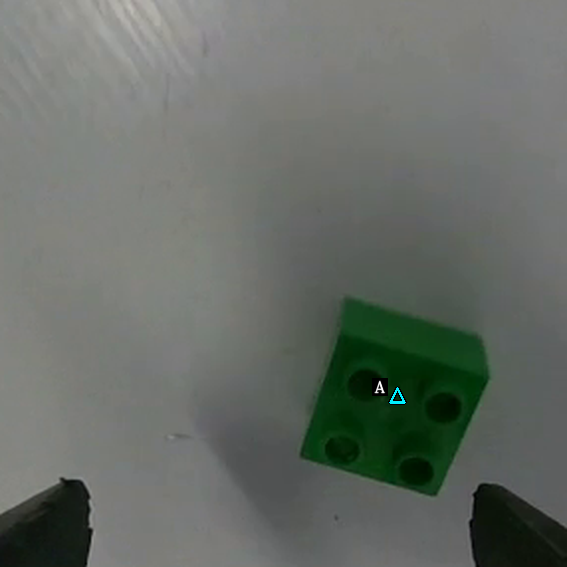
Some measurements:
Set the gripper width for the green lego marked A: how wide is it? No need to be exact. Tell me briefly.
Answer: I'd put it at 3cm.
